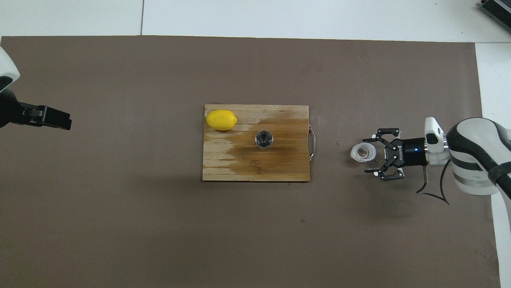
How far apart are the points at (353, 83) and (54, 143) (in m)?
0.986
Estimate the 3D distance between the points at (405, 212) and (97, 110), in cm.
103.8
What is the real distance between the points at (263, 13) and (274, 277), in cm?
86.7
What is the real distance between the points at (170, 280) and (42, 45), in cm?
88.7
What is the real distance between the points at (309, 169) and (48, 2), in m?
1.064
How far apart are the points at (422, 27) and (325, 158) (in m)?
0.570
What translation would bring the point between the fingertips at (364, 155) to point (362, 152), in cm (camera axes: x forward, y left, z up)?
2.2, -0.1, 1.0
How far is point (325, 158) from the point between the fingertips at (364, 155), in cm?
11.9
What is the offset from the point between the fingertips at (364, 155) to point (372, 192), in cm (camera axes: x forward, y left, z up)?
2.3, -3.4, -11.5
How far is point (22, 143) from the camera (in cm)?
87.8
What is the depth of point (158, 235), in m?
0.840
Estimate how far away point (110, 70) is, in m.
0.907
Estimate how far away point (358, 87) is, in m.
0.907
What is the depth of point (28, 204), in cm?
84.8
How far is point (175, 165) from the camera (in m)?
0.865
